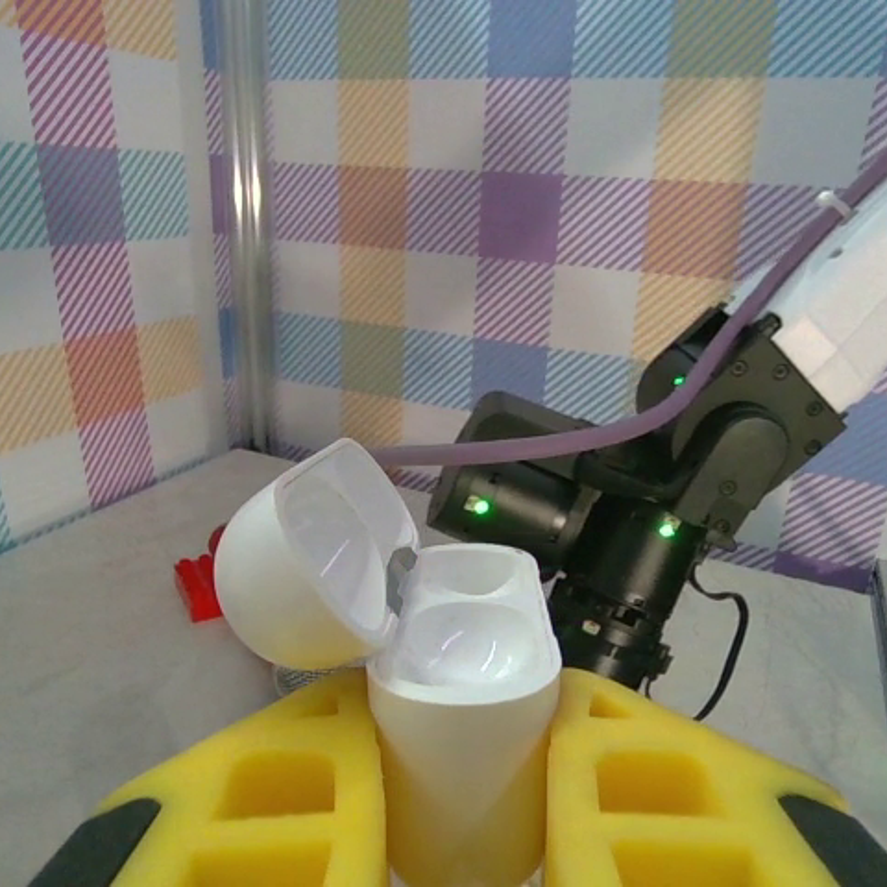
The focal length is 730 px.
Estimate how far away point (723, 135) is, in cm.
65.7
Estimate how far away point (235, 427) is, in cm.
94.4
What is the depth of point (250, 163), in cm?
83.9
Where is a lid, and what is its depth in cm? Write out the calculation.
Pixel: (316, 555)
Edge pixels: (267, 488), (374, 650)
Span in the image = √((374 − 267)² + (650 − 488)²) = 194 px
Real span ≈ 2.0 cm
Depth = focal length × real span ÷ span in the image = 730 × 2.0 ÷ 194 = 7.5 cm
